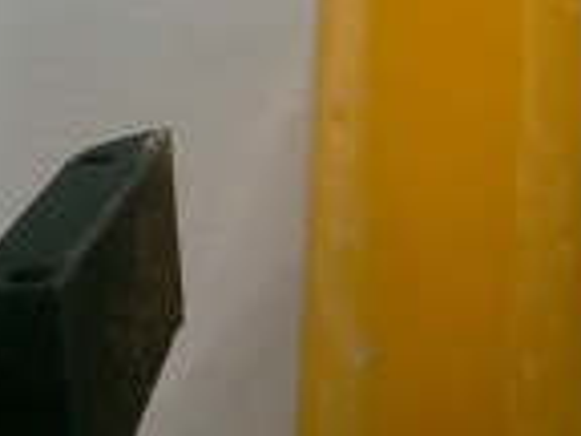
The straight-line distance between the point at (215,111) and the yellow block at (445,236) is 8.3 cm.
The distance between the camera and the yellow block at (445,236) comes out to 8.4 cm.
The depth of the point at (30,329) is 7.6 cm.
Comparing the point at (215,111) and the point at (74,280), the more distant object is the point at (215,111).
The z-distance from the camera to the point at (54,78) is 16.1 cm.
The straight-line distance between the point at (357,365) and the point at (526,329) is 1.7 cm.
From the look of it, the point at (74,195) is 9.2 cm from the camera.
